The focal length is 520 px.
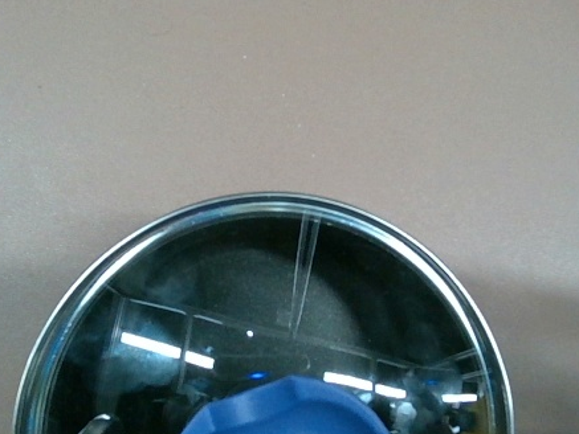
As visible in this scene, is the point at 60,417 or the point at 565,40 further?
the point at 565,40

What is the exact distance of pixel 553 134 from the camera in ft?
0.938

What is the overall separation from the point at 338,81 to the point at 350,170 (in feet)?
0.158

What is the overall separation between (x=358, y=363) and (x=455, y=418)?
4.1 cm

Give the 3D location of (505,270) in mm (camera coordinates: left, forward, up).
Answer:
(-117, 273, -29)

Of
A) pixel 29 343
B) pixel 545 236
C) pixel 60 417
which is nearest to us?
pixel 60 417

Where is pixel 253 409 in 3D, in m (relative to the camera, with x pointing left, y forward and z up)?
(0.009, 0.125, -0.048)

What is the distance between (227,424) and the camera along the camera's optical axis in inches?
4.90

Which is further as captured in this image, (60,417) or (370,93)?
(370,93)

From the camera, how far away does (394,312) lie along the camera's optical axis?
194 mm

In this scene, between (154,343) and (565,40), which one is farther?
(565,40)

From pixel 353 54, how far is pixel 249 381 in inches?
7.16

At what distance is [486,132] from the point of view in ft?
0.928

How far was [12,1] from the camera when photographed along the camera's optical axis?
10.68 inches

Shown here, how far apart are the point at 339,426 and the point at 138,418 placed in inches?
3.54

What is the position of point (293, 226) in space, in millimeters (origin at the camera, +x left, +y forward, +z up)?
(-2, 193, -4)

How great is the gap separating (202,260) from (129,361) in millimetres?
45

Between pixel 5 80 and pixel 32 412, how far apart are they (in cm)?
17.6

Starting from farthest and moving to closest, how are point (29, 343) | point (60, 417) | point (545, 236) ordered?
point (545, 236)
point (29, 343)
point (60, 417)

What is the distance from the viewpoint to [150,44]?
27.4 centimetres

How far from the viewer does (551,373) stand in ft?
0.878

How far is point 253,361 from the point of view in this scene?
0.638ft

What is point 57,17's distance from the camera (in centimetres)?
27.2
